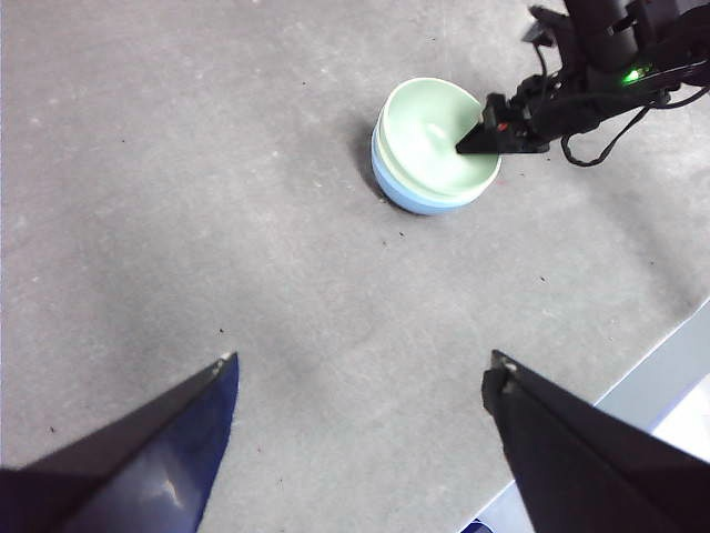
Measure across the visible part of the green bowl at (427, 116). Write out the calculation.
Real span ≈ 14.0 cm
Edge pixels: (381, 111), (497, 169)
Span in pixels = √((497 - 381)² + (169 - 111)²) = 130 px
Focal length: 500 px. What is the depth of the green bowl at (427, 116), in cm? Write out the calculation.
Depth = focal length · real span / span in pixels = 500 · 14.0 / 130 = 53.8 cm
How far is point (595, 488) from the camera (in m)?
0.083
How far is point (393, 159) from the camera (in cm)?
52.3
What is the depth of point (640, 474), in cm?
7.3
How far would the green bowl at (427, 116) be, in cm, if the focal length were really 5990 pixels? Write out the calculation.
Depth = focal length · real span / span in pixels = 5990 · 14.0 / 130 = 645.1 cm
